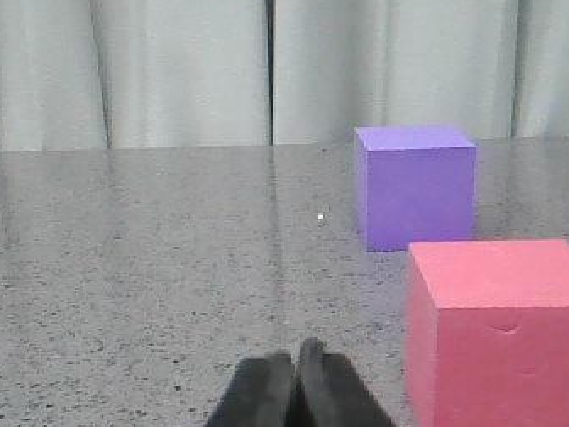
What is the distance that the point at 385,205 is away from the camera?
46.0 cm

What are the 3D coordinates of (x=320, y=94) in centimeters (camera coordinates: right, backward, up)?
(3.1, -71.4, 10.3)

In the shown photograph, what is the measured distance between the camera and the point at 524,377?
261 mm

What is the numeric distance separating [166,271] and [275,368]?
340 mm

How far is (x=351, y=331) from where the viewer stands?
1.224ft

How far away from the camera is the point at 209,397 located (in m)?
0.32

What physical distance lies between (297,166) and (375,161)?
195 mm

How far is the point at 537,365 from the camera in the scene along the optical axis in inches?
10.21

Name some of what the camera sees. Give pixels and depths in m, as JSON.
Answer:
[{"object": "pink-red cube", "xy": [515, 351], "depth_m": 0.258}]

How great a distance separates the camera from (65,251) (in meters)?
0.48

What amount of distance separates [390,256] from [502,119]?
0.31 m

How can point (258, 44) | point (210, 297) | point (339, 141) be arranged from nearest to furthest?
point (210, 297) → point (258, 44) → point (339, 141)

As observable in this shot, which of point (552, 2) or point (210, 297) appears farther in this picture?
point (552, 2)

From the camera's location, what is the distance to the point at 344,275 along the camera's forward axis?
1.429 ft

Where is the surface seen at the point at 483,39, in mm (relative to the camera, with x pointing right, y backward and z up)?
(165, -691, 144)

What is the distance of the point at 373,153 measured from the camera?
0.45 metres

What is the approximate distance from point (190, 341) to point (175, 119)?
0.38m

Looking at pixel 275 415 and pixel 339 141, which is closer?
pixel 275 415
